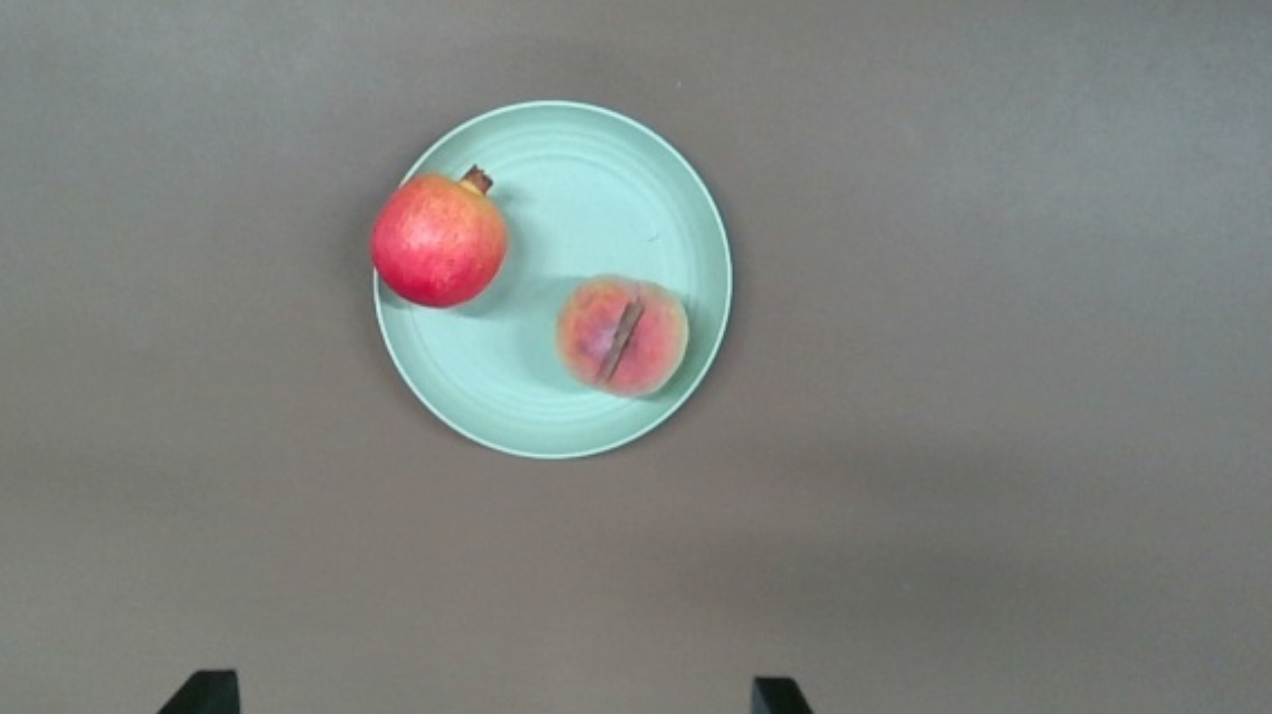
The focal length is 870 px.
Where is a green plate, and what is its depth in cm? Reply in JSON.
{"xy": [596, 195], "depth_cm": 55.7}
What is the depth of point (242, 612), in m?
0.63
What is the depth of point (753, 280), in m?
0.57
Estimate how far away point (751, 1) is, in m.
0.53
